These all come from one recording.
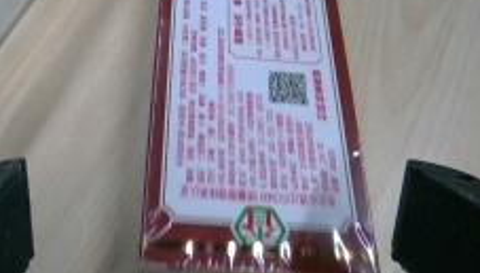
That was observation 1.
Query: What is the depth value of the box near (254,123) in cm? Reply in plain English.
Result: Roughly 12.9 cm.
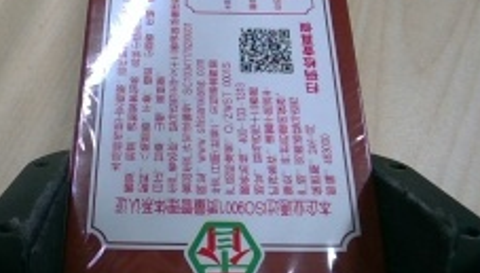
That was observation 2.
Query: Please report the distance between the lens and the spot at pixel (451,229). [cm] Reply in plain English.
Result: Roughly 6.7 cm.
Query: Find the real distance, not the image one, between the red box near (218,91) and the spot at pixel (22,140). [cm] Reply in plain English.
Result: About 5.8 cm apart.
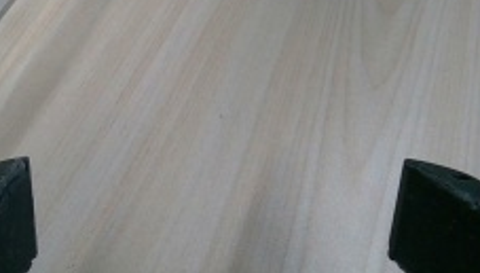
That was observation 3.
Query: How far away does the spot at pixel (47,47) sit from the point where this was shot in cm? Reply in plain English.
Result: That's 15.5 cm.
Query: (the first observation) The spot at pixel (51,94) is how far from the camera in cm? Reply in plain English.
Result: Maybe 14.9 cm.
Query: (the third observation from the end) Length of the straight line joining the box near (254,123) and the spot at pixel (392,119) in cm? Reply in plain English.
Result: Best guess: 6.6 cm.
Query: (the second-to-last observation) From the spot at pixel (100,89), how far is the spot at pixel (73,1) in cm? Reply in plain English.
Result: 6.1 cm or so.
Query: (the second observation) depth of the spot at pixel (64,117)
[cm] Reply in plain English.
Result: Roughly 11.5 cm.
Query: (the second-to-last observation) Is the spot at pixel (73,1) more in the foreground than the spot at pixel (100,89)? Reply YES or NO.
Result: NO.
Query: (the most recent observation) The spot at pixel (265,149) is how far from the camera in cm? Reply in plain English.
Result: The depth is 15.7 cm.
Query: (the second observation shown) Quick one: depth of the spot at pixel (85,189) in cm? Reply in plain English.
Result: It's 7.4 cm away.
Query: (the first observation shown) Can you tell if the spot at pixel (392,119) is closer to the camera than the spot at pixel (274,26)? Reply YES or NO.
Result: NO.
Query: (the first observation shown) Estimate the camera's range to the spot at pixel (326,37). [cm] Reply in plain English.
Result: It's about 15.0 cm away.
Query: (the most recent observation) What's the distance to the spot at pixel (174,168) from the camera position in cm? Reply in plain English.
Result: It's about 14.5 cm away.
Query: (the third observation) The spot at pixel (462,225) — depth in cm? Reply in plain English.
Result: Close to 7.3 cm.
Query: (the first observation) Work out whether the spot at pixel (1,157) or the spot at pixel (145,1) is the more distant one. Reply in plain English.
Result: That's the spot at pixel (145,1).
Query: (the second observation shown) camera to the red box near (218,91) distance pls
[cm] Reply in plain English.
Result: 8.5 cm from the camera.
